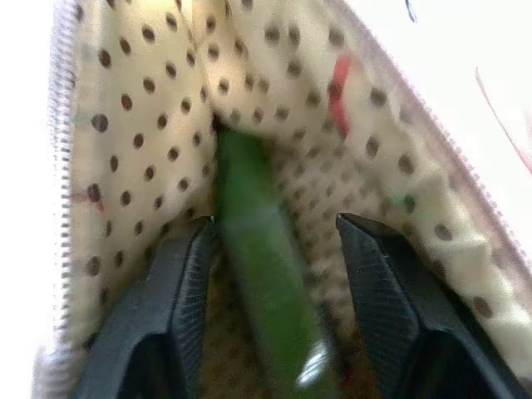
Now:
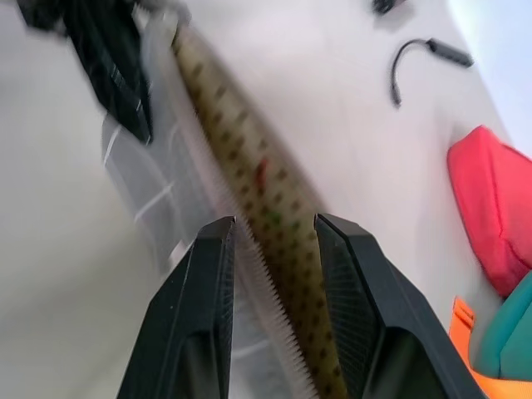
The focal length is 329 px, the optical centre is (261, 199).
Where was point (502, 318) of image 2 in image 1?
out of view
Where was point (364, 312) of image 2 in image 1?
on the gripper
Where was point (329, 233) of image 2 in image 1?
on the gripper
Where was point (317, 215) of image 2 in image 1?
on the gripper
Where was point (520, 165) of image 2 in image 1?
out of view
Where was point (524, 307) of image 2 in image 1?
out of view
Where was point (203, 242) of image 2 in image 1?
on the gripper
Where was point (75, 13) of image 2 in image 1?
out of view
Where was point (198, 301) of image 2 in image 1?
on the gripper
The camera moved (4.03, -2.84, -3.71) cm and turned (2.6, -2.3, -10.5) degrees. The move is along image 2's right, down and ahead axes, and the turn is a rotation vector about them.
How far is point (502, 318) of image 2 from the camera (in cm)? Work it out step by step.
In image 1: out of view, so can't triangulate
Estimated depth ~ 32.6 cm
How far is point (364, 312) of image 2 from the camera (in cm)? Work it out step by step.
In image 1: it moves with the camera, so can't triangulate
Estimated depth ~ 6.3 cm
